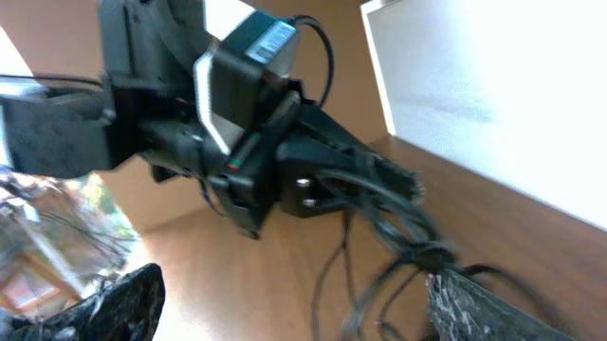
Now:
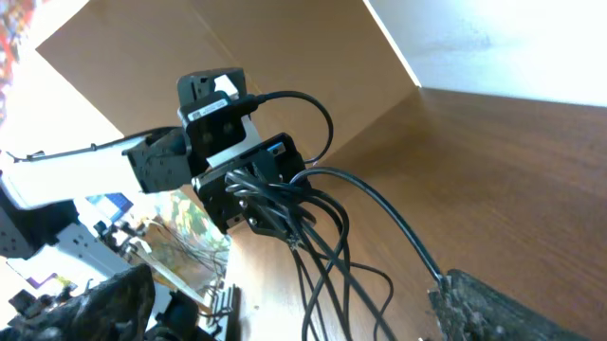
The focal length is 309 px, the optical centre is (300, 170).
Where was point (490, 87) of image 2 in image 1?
[469, 160]
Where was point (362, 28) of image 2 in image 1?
[355, 56]
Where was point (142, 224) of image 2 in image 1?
[35, 185]
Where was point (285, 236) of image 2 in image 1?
moved
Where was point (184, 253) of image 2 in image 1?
[78, 231]
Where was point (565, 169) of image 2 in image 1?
[547, 281]
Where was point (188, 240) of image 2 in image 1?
[89, 217]
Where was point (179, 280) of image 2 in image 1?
[62, 261]
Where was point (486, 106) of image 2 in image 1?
[460, 179]
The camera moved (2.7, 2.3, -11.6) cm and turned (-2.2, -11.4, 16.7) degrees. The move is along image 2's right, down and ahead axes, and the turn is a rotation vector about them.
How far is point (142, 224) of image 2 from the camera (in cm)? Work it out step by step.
Match in image 1: (35, 185)
Lens distortion: small
Corrected for the turn = (35, 185) rotated by (2.2, 11.4, -16.7) degrees = (139, 229)
Parallax in y = 229 − 224 = 5 px, too small to triangulate
Depth by eye ≈ 230.8 cm
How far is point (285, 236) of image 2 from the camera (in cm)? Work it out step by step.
Match in image 1: it moved, so can't triangulate
Depth by eye ≈ 22.7 cm
